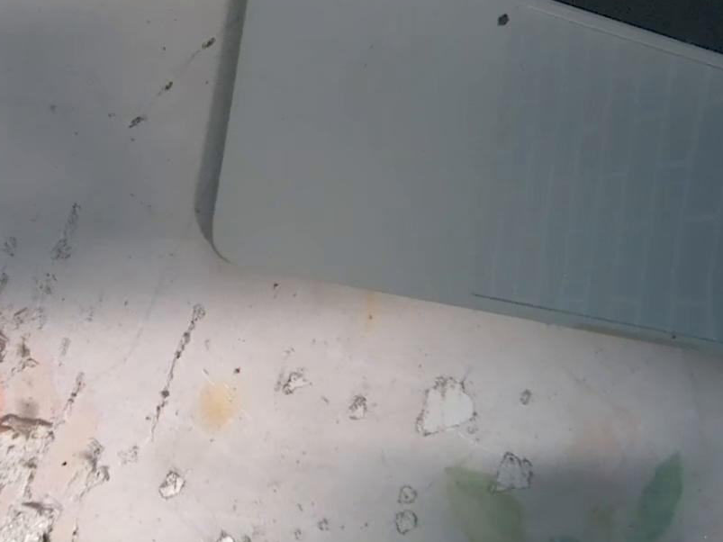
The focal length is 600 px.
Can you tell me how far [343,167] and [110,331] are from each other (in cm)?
8.2

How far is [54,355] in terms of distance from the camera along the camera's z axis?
0.15 meters

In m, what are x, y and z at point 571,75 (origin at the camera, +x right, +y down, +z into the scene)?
(0.061, -0.058, 0.224)

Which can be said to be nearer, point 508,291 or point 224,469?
point 224,469

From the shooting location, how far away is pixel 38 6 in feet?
0.48

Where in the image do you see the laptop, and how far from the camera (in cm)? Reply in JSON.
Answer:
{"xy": [627, 138], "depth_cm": 23.7}

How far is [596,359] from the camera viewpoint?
247 millimetres

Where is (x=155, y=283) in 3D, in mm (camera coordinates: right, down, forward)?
(-59, 4, 167)

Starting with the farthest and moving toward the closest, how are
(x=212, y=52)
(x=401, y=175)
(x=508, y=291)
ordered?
(x=508, y=291)
(x=401, y=175)
(x=212, y=52)

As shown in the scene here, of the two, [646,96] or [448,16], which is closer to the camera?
[448,16]

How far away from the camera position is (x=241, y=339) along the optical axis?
18.2 centimetres

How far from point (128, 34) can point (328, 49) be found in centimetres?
5.8

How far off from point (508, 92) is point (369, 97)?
0.155ft

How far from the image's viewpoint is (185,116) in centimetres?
16.8

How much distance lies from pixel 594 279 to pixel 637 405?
2.02 inches

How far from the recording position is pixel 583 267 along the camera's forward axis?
9.16 inches

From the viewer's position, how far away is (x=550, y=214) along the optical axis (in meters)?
0.23

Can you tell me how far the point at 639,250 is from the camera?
0.797 ft
